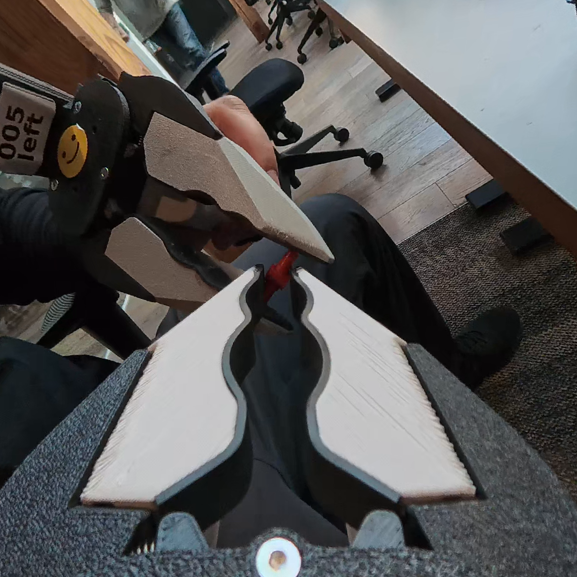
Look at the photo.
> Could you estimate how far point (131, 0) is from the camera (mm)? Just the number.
3547
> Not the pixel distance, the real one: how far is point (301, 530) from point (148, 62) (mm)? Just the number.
4602
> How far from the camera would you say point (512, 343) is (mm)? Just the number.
776
